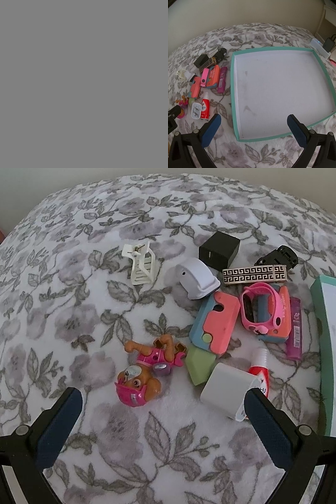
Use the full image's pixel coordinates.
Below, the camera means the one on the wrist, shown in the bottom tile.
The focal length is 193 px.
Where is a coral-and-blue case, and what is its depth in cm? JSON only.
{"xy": [213, 322], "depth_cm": 19.2}
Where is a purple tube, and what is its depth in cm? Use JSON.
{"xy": [295, 329], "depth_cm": 18.2}
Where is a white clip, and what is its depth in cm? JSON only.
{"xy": [139, 263], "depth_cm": 22.2}
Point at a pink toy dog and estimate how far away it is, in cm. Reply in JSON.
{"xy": [142, 373], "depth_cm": 17.4}
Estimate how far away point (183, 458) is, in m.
0.162
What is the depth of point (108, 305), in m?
0.244
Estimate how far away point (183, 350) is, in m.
0.203
